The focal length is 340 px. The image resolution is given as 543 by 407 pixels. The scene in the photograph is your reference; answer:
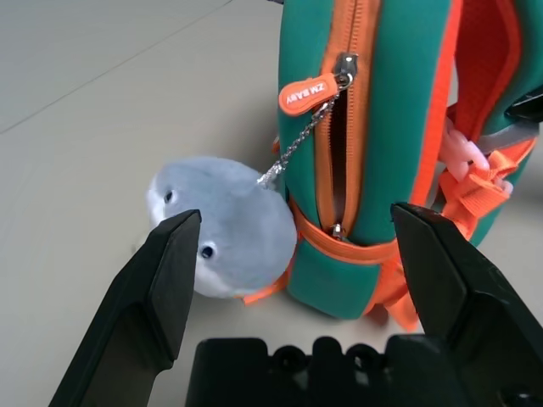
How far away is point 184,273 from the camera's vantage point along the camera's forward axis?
0.104 metres

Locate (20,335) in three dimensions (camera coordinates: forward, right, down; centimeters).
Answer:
(23.0, -17.8, 9.1)

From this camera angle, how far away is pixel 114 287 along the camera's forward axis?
0.264 feet

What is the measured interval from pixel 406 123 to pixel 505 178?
0.096 meters

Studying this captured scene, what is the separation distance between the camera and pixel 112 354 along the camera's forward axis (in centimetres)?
6.8

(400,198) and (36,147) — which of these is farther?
(36,147)

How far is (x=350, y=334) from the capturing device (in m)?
0.256

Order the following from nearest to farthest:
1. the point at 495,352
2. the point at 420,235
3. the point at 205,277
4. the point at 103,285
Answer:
the point at 495,352
the point at 420,235
the point at 205,277
the point at 103,285

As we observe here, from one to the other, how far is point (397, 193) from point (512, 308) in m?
0.095

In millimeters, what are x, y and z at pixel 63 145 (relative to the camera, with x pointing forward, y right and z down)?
(355, -228, -65)

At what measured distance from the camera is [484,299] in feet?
0.254

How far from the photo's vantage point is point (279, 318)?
0.853 feet

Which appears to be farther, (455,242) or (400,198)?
(400,198)

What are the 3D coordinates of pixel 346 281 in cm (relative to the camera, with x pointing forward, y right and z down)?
(20.3, 4.4, 4.6)

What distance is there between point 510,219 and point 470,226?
19.3 cm

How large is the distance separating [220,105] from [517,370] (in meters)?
0.421

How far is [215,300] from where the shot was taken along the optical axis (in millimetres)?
264

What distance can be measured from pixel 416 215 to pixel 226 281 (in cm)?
9.4

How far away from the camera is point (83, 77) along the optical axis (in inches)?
17.43

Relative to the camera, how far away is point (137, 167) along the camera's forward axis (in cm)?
34.7

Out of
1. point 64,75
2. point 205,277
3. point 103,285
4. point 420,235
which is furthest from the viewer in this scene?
point 64,75

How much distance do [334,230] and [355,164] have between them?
4.0 cm

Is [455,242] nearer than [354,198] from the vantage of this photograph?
Yes
